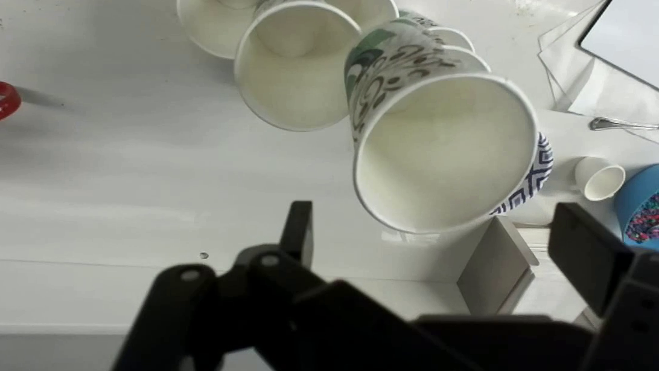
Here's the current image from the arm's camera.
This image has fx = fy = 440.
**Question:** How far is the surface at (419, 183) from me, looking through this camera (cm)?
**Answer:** 24.5

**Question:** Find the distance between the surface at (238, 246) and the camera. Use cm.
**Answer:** 67.1

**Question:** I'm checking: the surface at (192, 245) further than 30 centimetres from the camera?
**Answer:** yep

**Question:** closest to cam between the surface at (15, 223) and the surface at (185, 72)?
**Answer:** surface at (185, 72)

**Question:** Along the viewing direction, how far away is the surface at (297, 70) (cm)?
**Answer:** 36.4

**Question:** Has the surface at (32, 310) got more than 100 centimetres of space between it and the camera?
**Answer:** nope

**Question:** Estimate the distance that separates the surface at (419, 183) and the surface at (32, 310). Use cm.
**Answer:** 56.0

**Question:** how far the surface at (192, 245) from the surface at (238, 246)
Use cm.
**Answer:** 6.6

